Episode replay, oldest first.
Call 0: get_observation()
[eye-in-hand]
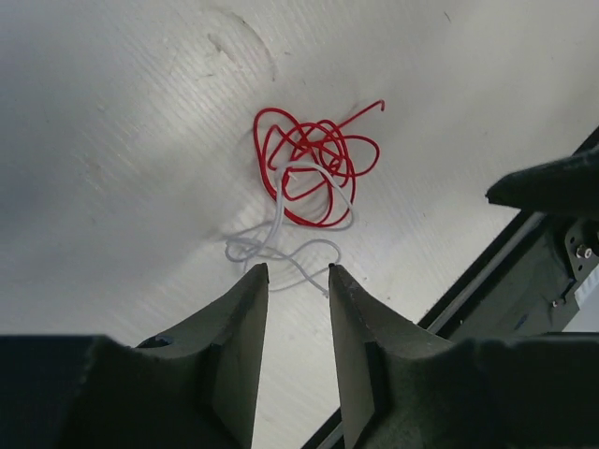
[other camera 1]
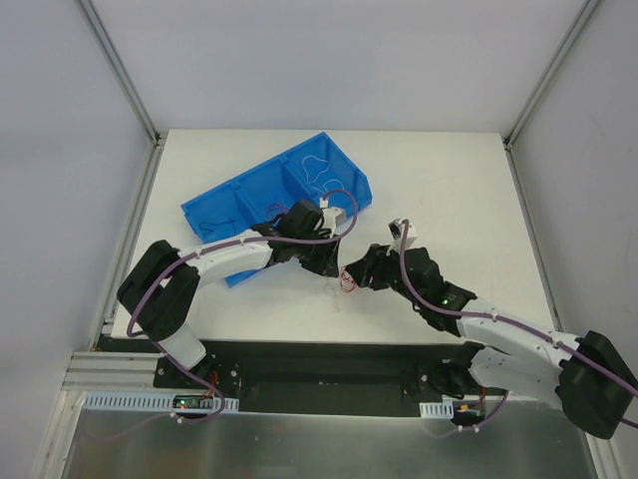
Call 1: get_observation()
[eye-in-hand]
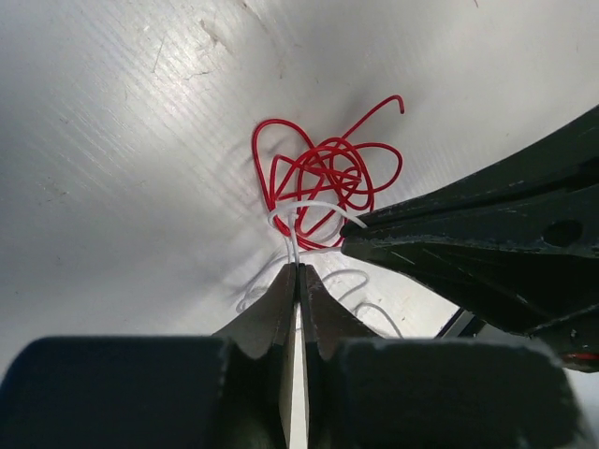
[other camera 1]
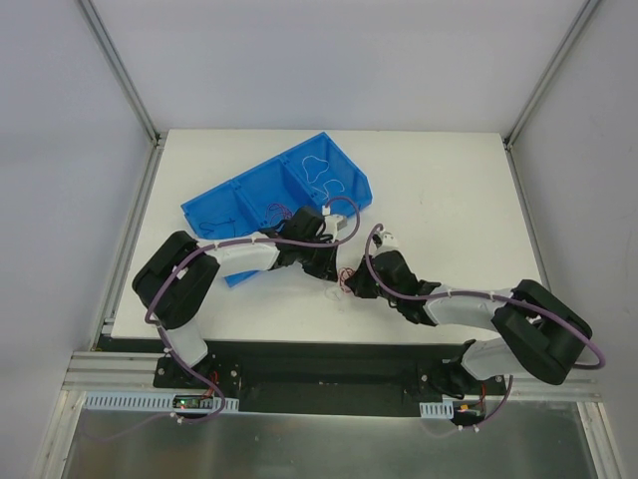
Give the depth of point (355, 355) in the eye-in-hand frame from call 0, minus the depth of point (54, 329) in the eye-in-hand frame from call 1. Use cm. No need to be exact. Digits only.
-6

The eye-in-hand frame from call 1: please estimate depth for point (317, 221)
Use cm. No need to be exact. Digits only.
18

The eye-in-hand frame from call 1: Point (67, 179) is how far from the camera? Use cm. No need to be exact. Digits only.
12

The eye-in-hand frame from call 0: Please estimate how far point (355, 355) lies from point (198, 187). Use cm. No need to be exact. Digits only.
13

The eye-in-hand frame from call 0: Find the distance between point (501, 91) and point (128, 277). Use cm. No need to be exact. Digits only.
26

